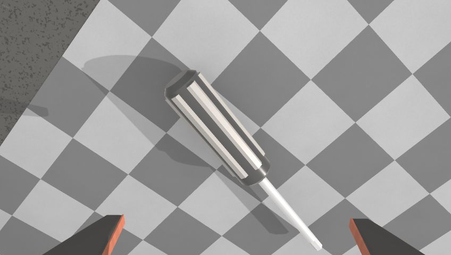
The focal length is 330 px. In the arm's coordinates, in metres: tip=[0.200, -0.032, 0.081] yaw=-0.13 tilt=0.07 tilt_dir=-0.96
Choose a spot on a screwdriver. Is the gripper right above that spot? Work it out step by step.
Screwdriver: pixel (227, 138)
Where the gripper would land: (232, 166)
Offset right in the image ≈ -0.003 m
Offset up in the image ≈ 0.017 m
Image right, in the arm's axes = (cos(yaw), sin(yaw)) = (cos(-0.13), sin(-0.13)) = (0.992, -0.130)
Image up, in the arm's axes = (-sin(yaw), cos(yaw)) = (0.130, 0.992)
Move = offset right × image right + offset up × image up = -0.003 × (0.992, -0.130) + 0.017 × (0.130, 0.992) = (-0.001, 0.017) m
Target = tip + move = (0.200, -0.032) + (-0.001, 0.017) = (0.199, -0.015) m
Length of the move = √((-0.001)² + 0.017²) = 0.017 m
Lined up (within 0.02 m)? 0.017 < 0.02, so yes
